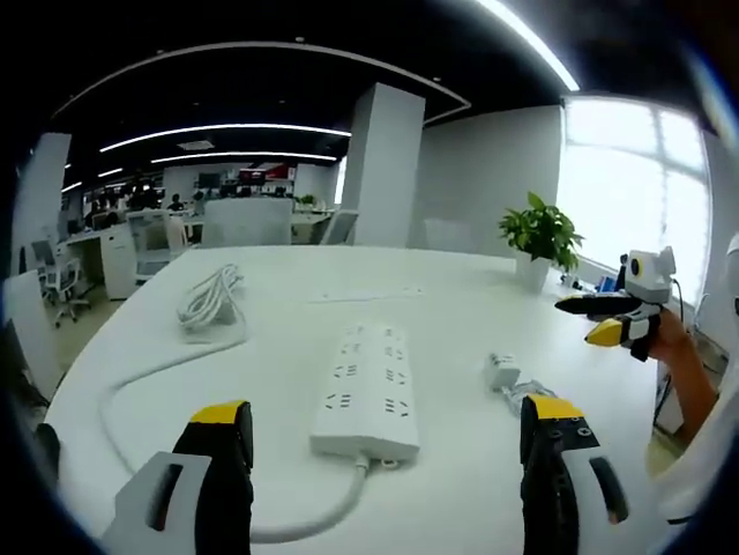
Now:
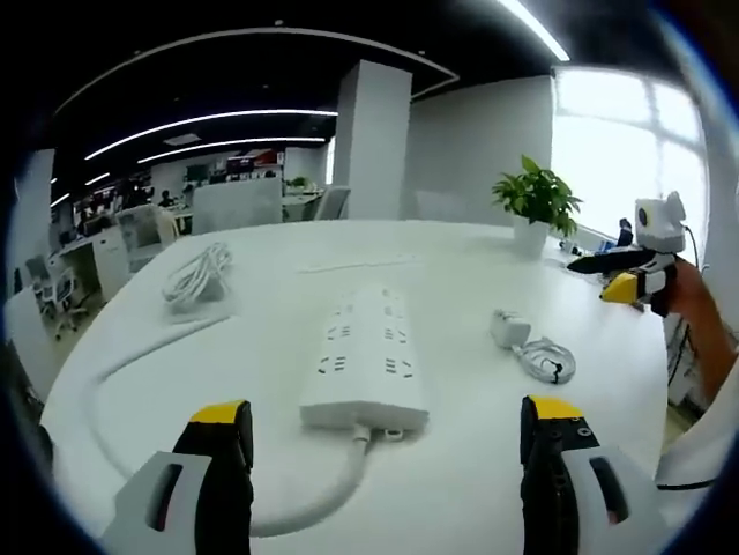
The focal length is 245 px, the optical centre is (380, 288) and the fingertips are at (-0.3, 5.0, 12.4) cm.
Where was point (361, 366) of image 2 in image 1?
[364, 404]
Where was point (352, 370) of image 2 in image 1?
[356, 408]
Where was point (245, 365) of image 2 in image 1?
[257, 393]
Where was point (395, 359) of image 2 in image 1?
[394, 399]
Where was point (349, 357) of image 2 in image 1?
[353, 395]
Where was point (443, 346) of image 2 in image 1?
[439, 385]
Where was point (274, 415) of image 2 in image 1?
[284, 440]
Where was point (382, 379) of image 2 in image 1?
[382, 418]
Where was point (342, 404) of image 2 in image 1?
[346, 437]
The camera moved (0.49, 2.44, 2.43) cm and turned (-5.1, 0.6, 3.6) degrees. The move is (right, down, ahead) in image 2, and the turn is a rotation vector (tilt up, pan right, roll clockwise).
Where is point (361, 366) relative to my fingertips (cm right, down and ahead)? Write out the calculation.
Match in image 1: (364, 404)
Lens distortion: too large to triangulate
Depth by eye ≈ 17.7 cm
Right of the camera ≈ -1.4 cm
Down from the camera ≈ 5.8 cm
Offset = (right, down, depth) − fingertips = (-1.4, 5.8, 17.7) − (-0.3, 5.0, 12.4) = (-1.1, 0.8, 5.3) cm
Between the fingers? no
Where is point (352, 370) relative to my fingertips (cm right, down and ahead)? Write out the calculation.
Match in image 1: (356, 408)
Lens distortion: too large to triangulate
Depth by eye ≈ 17.3 cm
Right of the camera ≈ -2.0 cm
Down from the camera ≈ 6.0 cm
Offset = (right, down, depth) − fingertips = (-2.0, 6.0, 17.3) − (-0.3, 5.0, 12.4) = (-1.7, 1.0, 4.9) cm
Between the fingers? no
